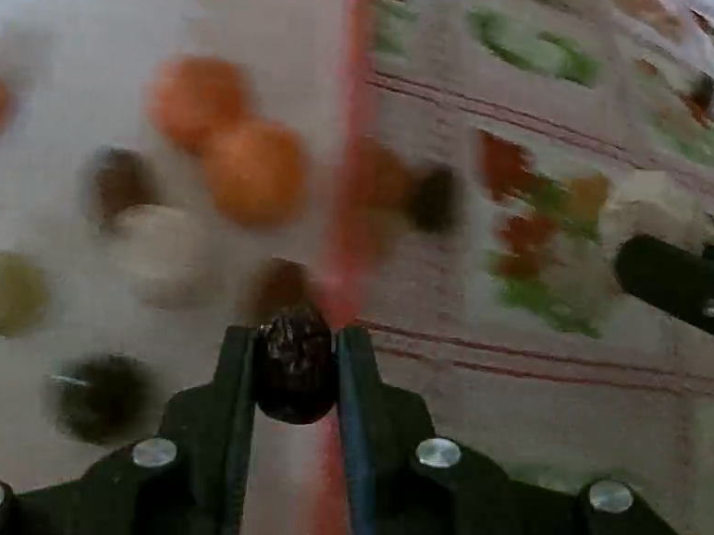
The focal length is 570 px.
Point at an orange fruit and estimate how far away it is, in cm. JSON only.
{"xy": [255, 173], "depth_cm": 17.3}
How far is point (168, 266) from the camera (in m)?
0.155
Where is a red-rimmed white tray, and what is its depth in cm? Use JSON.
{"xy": [358, 4], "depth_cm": 23.5}
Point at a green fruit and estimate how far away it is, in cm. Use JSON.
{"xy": [11, 295], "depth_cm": 14.8}
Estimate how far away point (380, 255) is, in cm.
20.3
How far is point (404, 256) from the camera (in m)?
0.205
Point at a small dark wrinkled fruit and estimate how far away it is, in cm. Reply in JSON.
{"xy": [295, 373], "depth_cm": 10.5}
